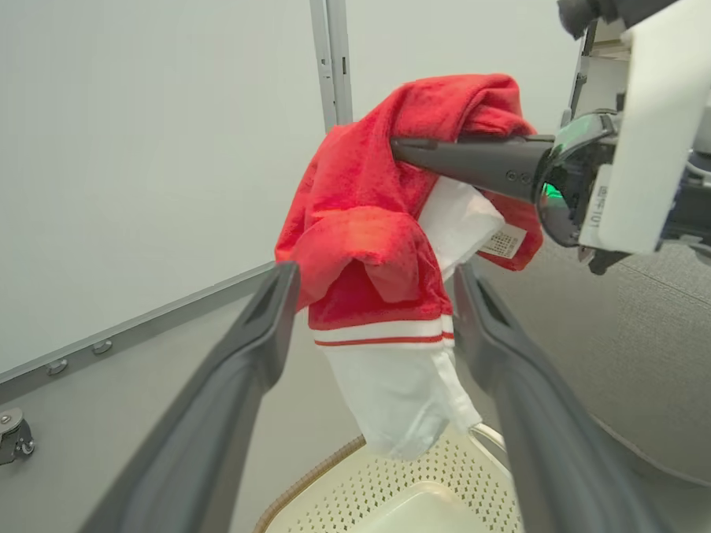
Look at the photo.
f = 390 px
<question>Give me the depth of point (679, 490).</question>
<answer>about 52.7 cm</answer>
<question>What is the direct line distance between point (645, 232) and point (679, 490)?</question>
<answer>about 62.7 cm</answer>
<question>does the camera sit more than 40 cm from point (168, 209)
Write 1 for yes and 0 for no.</question>
<answer>1</answer>
<question>How far away from the viewer does point (5, 190) sit?</question>
<answer>about 58.7 cm</answer>
<question>What distance is point (145, 206) from the camera at?</question>
<answer>about 71.8 cm</answer>
<question>Kindly provide the distance between point (145, 206) and point (535, 287).</question>
<answer>about 67.8 cm</answer>
<question>Next, the distance between point (349, 524) and point (168, 209).</question>
<answer>about 61.7 cm</answer>
<question>hey which is further back, point (645, 232) or point (535, 287)</question>
<answer>point (535, 287)</answer>
